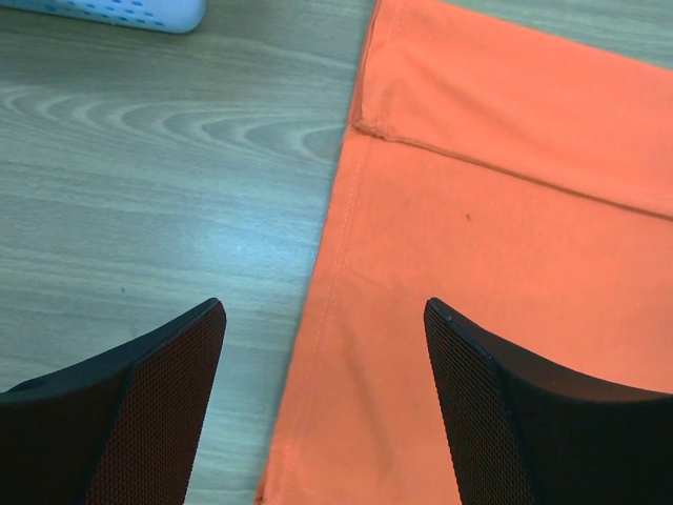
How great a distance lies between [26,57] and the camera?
0.826 feet

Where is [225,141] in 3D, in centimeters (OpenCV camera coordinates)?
(-7.1, -7.3, 25.7)

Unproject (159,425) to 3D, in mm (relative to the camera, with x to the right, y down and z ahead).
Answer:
(-43, 39, 96)

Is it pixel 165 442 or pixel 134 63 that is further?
pixel 134 63

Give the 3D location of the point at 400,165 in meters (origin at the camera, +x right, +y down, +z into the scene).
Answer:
(0.038, -0.059, 0.262)

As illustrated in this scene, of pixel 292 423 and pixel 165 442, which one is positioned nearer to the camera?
pixel 165 442

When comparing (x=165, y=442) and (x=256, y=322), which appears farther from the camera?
(x=256, y=322)

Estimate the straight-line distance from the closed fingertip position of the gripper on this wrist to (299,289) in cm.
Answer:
10.7

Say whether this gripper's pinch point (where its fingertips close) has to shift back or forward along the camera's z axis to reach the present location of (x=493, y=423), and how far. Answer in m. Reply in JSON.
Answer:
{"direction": "back", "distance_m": 0.065}

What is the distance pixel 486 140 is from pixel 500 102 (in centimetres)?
2.7

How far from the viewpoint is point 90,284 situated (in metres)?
0.247

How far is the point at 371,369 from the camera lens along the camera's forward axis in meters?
0.254

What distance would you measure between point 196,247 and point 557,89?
0.256 metres

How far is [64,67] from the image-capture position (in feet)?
0.829

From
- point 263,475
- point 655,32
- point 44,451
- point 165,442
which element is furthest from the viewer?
point 655,32

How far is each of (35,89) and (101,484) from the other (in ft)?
0.888

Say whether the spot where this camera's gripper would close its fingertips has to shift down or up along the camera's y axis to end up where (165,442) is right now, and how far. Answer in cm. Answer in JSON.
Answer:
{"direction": "down", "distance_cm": 2.9}

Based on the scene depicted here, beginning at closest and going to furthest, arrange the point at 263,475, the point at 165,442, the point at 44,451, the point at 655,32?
the point at 44,451 → the point at 165,442 → the point at 263,475 → the point at 655,32

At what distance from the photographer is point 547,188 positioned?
10.52 inches

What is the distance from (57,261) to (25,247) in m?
0.021

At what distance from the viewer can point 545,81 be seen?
0.885 ft

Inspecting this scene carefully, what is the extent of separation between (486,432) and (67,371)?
0.090 m

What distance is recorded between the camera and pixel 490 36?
269mm

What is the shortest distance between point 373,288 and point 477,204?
0.283 feet

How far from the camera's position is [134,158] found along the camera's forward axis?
0.829 feet

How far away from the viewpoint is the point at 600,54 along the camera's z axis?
0.898ft

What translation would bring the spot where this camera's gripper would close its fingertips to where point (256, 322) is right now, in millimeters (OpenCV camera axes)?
(-45, 23, 102)
